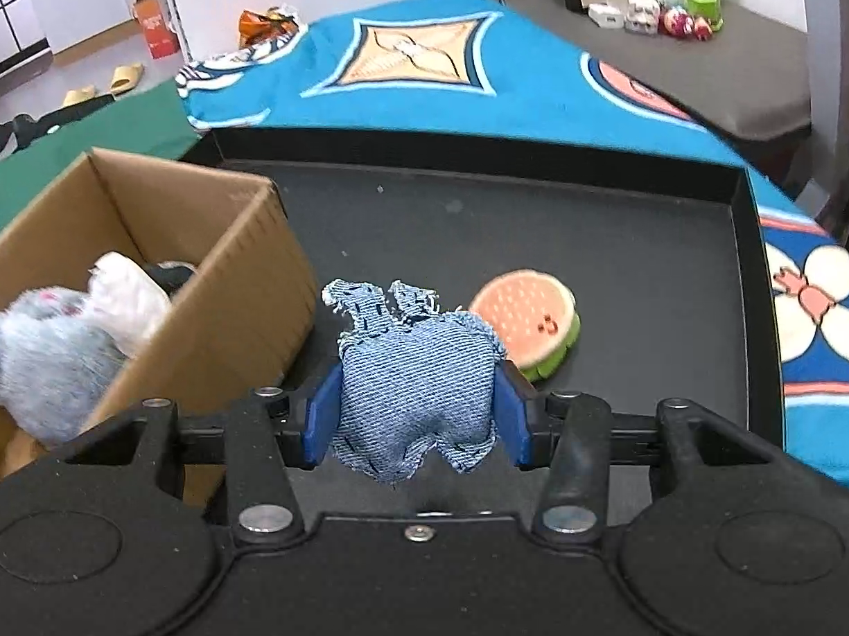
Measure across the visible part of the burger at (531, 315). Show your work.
True size ≈ 5.3 cm
Endpoints: (500, 275), (565, 358)
Apparent size = √((565 - 500)² + (358 - 275)²) = 105 px
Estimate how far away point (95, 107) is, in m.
1.133
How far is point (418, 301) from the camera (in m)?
0.146
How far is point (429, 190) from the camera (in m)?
0.355
